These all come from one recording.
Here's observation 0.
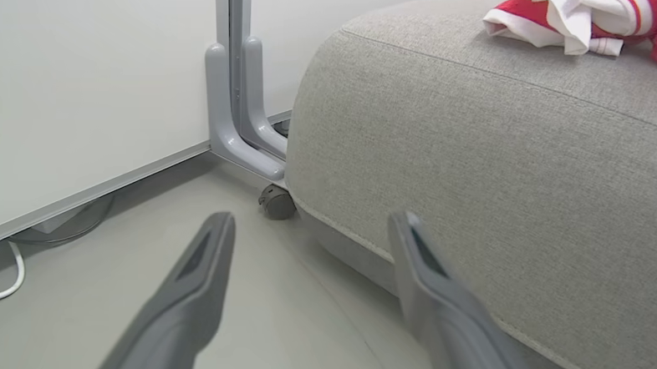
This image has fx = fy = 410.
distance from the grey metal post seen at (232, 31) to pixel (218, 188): 27 centimeters.
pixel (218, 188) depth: 72 centimeters.
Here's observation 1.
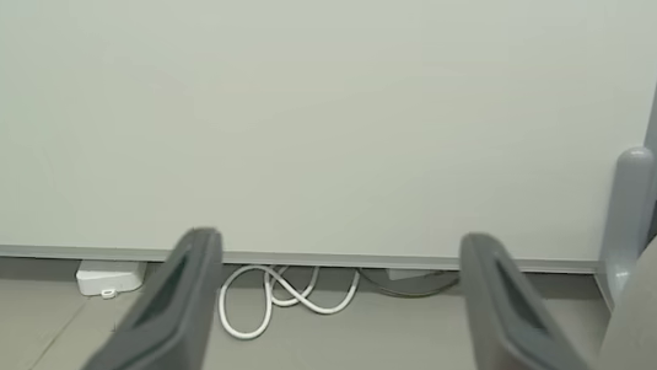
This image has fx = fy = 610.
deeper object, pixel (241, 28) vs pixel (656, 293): Pixel (241, 28).
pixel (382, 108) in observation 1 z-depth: 70 centimeters.
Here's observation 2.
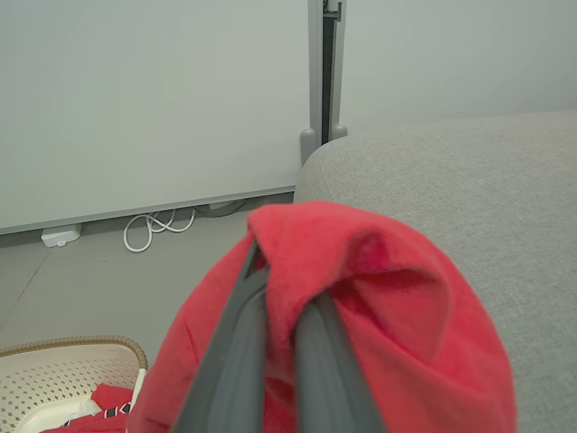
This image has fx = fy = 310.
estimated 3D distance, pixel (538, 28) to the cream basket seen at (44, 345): 114 centimeters.
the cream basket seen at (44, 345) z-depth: 44 centimeters.
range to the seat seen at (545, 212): 29 centimeters.
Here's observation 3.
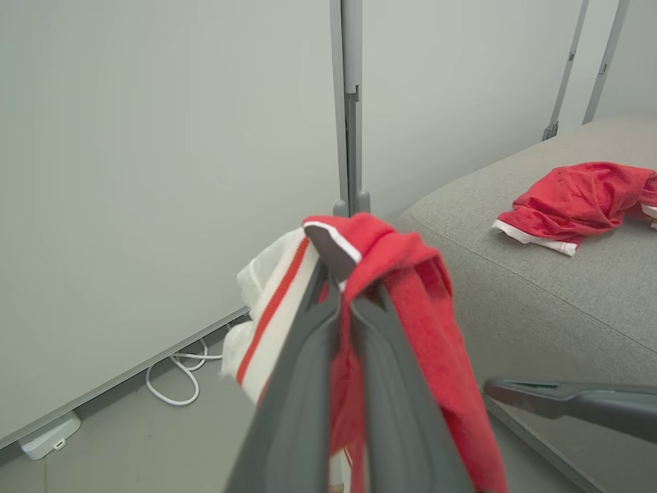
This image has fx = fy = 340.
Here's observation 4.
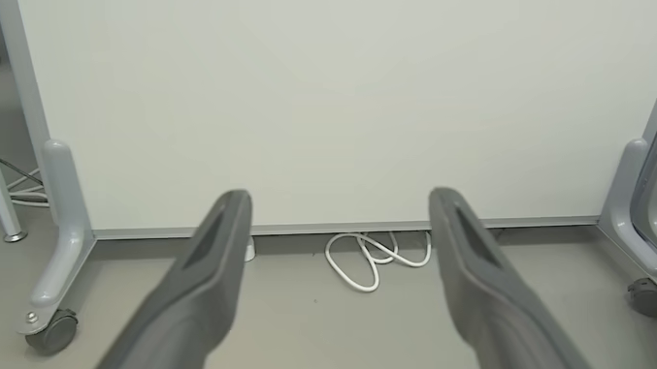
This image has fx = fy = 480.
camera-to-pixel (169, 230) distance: 82 centimeters.
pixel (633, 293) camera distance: 77 centimeters.
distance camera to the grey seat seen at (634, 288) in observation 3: 36 centimeters.
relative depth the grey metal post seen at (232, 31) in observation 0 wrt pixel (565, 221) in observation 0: 35 centimeters.
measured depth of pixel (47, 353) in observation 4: 68 centimeters.
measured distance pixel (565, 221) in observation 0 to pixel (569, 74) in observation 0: 12 centimeters.
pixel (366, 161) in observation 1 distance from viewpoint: 74 centimeters.
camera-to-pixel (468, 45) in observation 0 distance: 37 centimeters.
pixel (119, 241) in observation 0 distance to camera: 59 centimeters.
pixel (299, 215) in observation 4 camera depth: 82 centimeters.
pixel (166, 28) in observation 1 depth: 69 centimeters.
